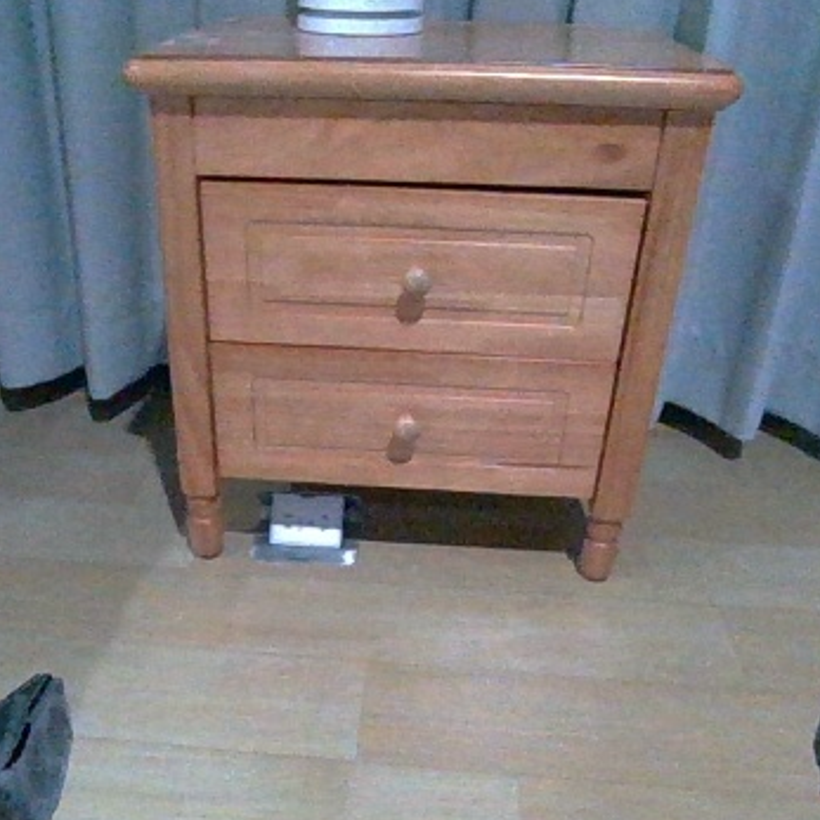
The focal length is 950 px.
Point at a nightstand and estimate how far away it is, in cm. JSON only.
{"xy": [428, 232], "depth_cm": 79.5}
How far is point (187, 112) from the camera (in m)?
0.755
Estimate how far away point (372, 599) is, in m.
0.959
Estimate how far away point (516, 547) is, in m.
1.046
